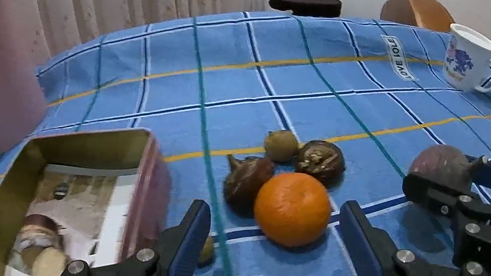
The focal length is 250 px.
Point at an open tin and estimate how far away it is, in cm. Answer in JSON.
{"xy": [145, 177], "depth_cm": 14.0}
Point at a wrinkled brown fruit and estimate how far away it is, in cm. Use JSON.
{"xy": [319, 161], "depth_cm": 18.4}
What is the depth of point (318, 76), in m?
0.328
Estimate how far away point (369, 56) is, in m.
0.362
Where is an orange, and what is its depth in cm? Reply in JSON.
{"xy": [292, 208], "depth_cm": 13.9}
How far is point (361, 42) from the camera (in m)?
0.360
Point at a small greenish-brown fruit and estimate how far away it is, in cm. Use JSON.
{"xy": [280, 145], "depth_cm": 20.2}
